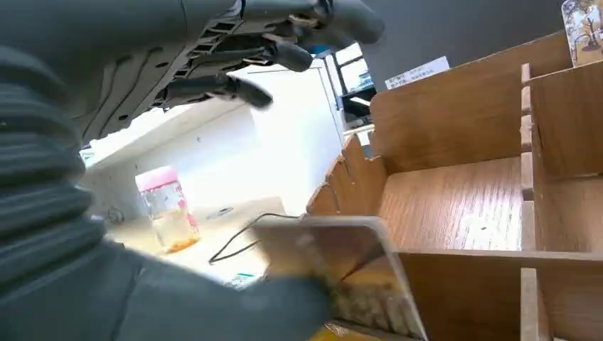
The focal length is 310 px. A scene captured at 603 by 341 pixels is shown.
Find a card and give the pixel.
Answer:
(334, 263)

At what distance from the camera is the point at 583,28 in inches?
5.32

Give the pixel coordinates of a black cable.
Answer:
(230, 241)

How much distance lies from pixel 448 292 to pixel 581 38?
132mm

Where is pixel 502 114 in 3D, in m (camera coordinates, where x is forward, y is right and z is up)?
(0.167, 0.110, 0.032)

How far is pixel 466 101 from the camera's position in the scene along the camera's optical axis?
17.5 cm

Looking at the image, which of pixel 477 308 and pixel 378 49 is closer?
pixel 477 308

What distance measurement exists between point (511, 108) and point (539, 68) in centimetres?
2.2

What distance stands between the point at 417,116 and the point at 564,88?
7.4 cm

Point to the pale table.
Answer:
[207,249]

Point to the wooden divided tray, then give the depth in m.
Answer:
(462, 142), 0.183 m

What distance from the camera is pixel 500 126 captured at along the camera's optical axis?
0.170 metres

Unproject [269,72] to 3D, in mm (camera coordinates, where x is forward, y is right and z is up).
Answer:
(442, -44, 143)

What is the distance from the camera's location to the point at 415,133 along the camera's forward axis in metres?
0.195

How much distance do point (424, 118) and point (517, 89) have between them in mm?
48

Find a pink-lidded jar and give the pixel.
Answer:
[164,207]

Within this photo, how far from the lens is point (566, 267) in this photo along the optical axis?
0.225 feet

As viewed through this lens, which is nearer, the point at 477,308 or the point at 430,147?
the point at 477,308

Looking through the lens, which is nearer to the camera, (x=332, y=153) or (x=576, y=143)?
(x=576, y=143)

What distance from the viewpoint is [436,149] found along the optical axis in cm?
19.2

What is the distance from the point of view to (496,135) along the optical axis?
0.172m

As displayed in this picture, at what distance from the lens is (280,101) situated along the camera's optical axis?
1.468 ft
